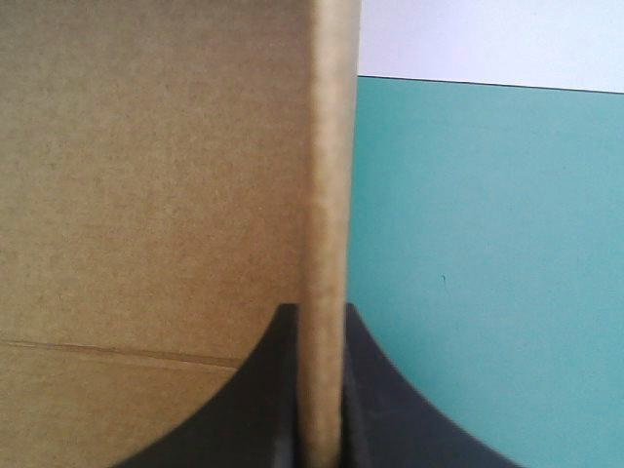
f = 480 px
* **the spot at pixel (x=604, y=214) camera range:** 0.41 m
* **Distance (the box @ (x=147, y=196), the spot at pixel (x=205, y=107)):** 0.03 m
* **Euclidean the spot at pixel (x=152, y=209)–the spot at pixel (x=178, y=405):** 0.07 m
